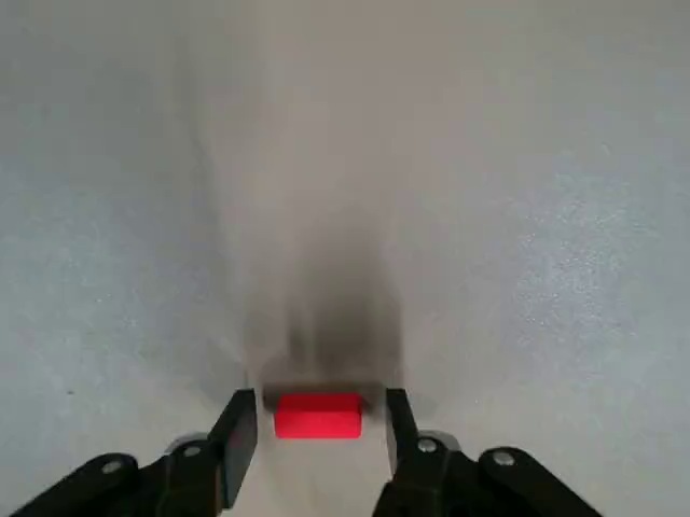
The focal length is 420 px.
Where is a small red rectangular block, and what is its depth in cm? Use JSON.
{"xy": [305, 415], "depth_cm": 15.2}
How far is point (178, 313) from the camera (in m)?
0.156
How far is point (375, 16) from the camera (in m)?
0.129
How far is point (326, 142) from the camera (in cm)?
13.9
